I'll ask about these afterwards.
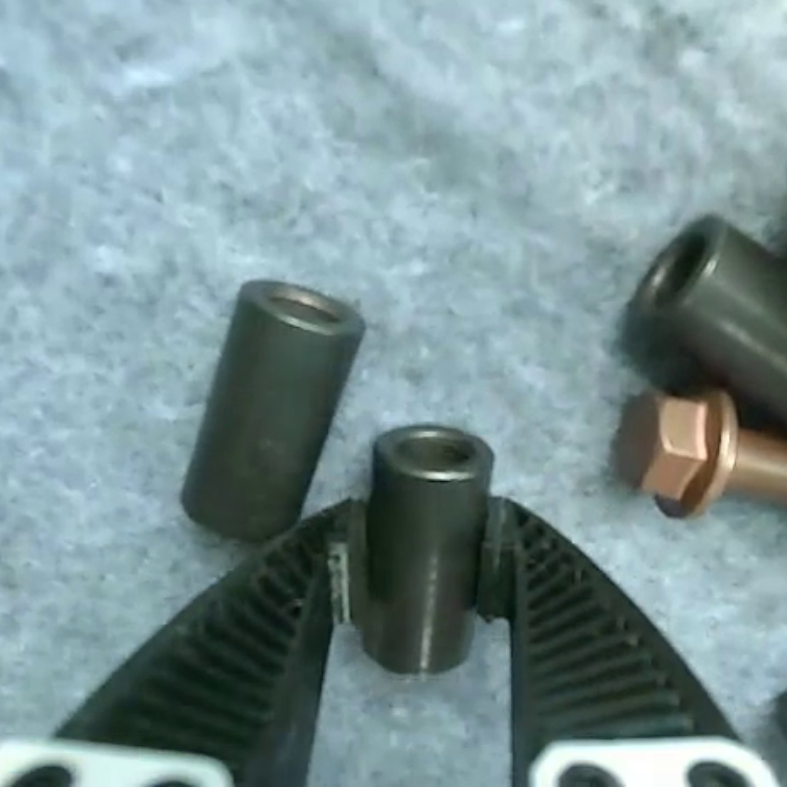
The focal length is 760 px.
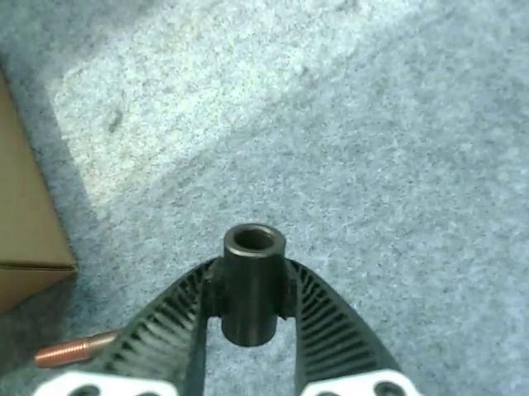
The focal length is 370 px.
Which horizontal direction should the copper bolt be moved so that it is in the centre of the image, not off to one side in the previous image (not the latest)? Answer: left
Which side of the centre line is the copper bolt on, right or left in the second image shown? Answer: left
